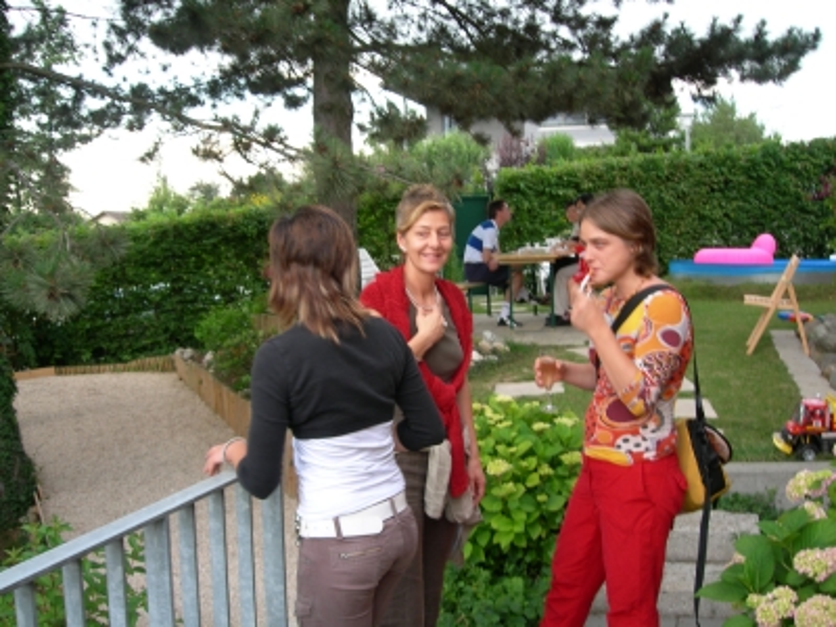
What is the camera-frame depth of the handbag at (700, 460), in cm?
230.0
